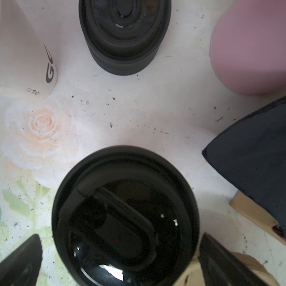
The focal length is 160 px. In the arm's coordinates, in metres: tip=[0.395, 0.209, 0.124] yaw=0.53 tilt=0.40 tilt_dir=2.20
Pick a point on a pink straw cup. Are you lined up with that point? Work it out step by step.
Pink straw cup: at (280, 42)
Spot straight below the gripper: (124, 185)
Offset right in the picture: about 0.114 m
Offset up in the picture: about 0.123 m
Picture right, in the arm's axes = (cos(yaw), sin(yaw)) = (cos(0.53), sin(0.53)) = (0.863, 0.506)
Picture up, in the arm's axes = (-sin(yaw), cos(yaw)) = (-0.506, 0.863)
Move = offset right * picture right + offset up * picture up = 0.114 * (0.863, 0.506) + 0.123 * (-0.506, 0.863) = (0.036, 0.164) m
New position = tip + move = (0.395, 0.209) + (0.036, 0.164) = (0.431, 0.373) m
Distance to move = sqrt(0.036^2 + 0.164^2) = 0.168 m
Lined up (within 0.02 m)? 0.168 >= 0.02, so no
